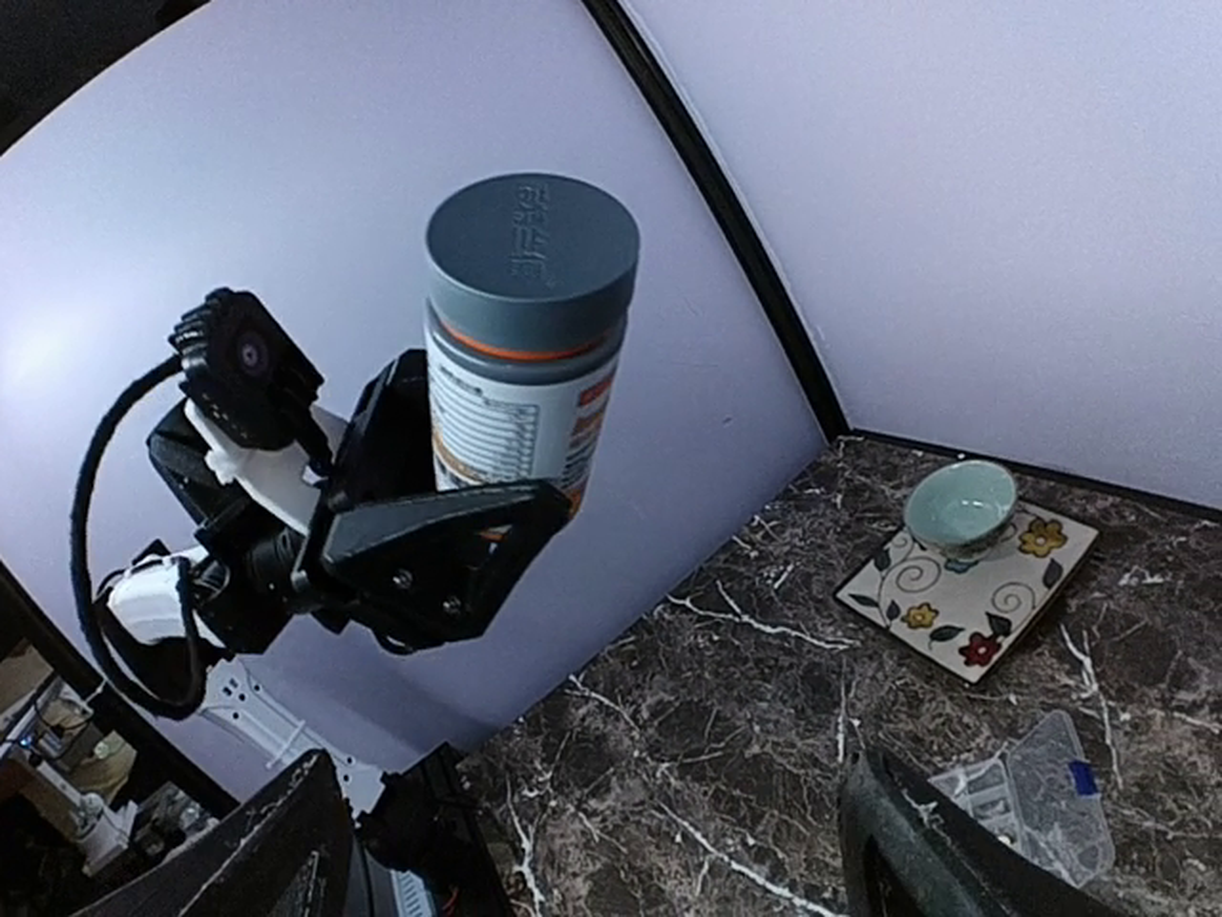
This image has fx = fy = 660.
The flowered plate at (961, 612), when compared with the grey cap at (531, 249) in the photo, sits on the right.
the depth move for the grey cap at (531, 249) to reach the flowered plate at (961, 612), relative to the camera, is farther
Sliding the grey cap at (531, 249) over to the flowered plate at (961, 612) would move it in the image in this vertical direction: down.
